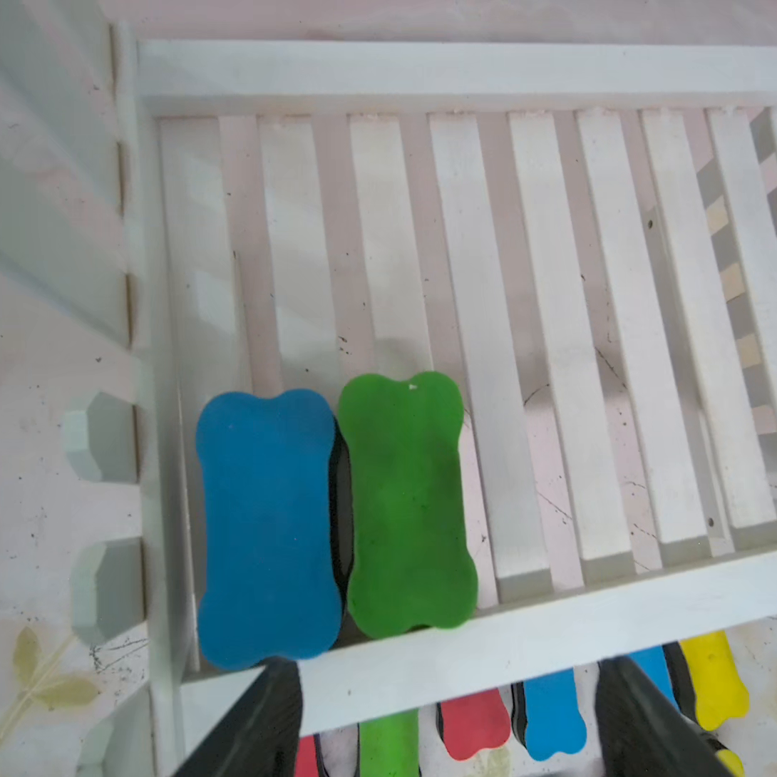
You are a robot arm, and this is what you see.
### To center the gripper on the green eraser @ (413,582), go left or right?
left

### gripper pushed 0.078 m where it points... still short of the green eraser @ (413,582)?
No

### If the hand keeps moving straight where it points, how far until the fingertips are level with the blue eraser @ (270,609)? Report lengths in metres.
0.033

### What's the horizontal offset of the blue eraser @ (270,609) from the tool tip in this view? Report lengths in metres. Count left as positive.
0.049

